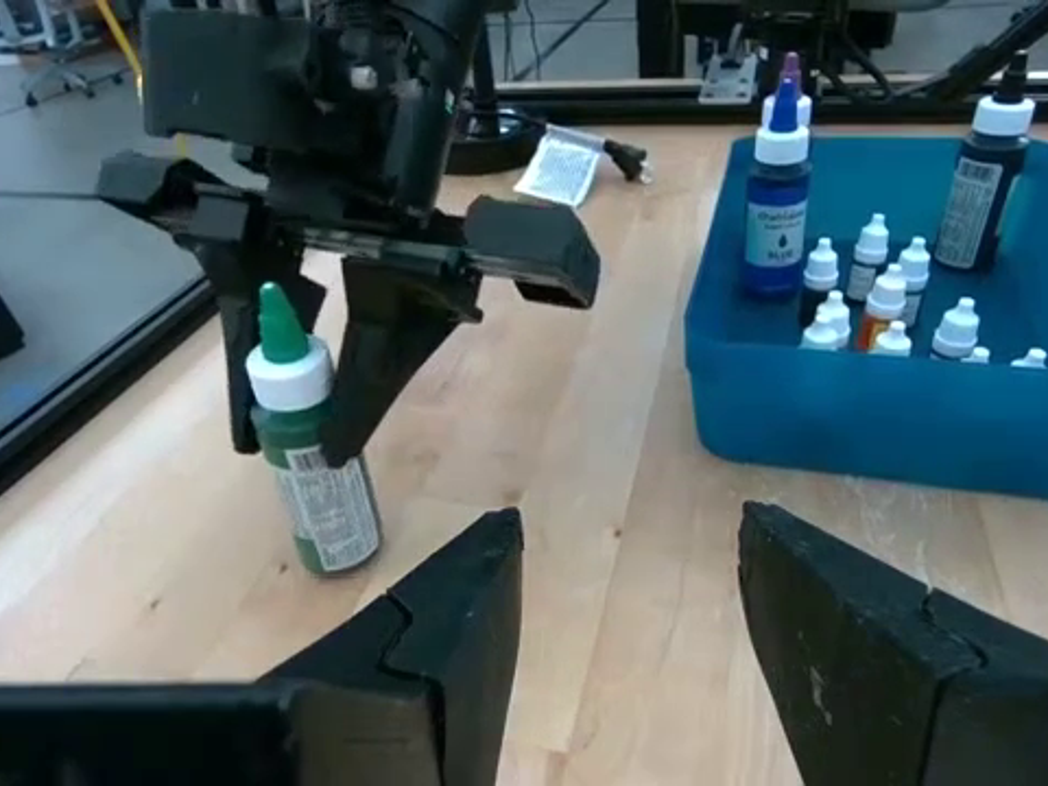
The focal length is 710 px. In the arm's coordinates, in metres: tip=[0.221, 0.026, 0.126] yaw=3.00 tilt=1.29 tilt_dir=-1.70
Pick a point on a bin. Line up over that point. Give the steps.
Bin: at (902, 415)
Where the gripper would land: below the image
Gap right in the image ≈ 0.123 m
Gap up in the image ≈ 0.150 m
Image right, in the arm's axes = (cos(yaw), sin(yaw)) = (cos(3.00), sin(3.00)) = (-0.990, 0.141)
Image up, in the arm's axes = (-sin(yaw), cos(yaw)) = (-0.141, -0.990)
Move = gap right × image right + gap up × image up = 0.123 × (-0.990, 0.141) + 0.150 × (-0.141, -0.990) = (-0.143, -0.131) m
Goal = tip + move = (0.221, 0.026) + (-0.143, -0.131) = (0.078, -0.105) m
Distance to move = √((-0.143)² + (-0.131)²) = 0.194 m
Lined up before moving (within 0.02 m)? 0.194 ≥ 0.02, so no
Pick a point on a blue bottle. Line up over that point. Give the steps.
Blue bottle: at (782, 201)
Where the gripper would land: below the image
Gap right in the image ≈ 0.111 m
Gap up in the image ≈ 0.308 m
Image right, in the arm's axes = (cos(yaw), sin(yaw)) = (cos(3.00), sin(3.00)) = (-0.990, 0.141)
Image up, in the arm's axes = (-sin(yaw), cos(yaw)) = (-0.141, -0.990)
Move = gap right × image right + gap up × image up = 0.111 × (-0.990, 0.141) + 0.308 × (-0.141, -0.990) = (-0.153, -0.289) m
Goal = tip + move = (0.221, 0.026) + (-0.153, -0.289) = (0.068, -0.263) m
Distance to move = √((-0.153)² + (-0.289)²) = 0.327 m
Lined up before moving (within 0.02 m)? 0.327 ≥ 0.02, so no
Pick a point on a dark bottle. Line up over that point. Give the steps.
Dark bottle: at (987, 180)
Where the gripper would land: below the image
Gap right in the image ≈ 0.238 m
Gap up in the image ≈ 0.334 m
Image right, in the arm's axes = (cos(yaw), sin(yaw)) = (cos(3.00), sin(3.00)) = (-0.990, 0.141)
Image up, in the arm's axes = (-sin(yaw), cos(yaw)) = (-0.141, -0.990)
Move = gap right × image right + gap up × image up = 0.238 × (-0.990, 0.141) + 0.334 × (-0.141, -0.990) = (-0.283, -0.297) m
Goal = tip + move = (0.221, 0.026) + (-0.283, -0.297) = (-0.062, -0.271) m
Distance to move = √((-0.283)² + (-0.297)²) = 0.410 m
Lined up before moving (within 0.02 m)? 0.410 ≥ 0.02, so no
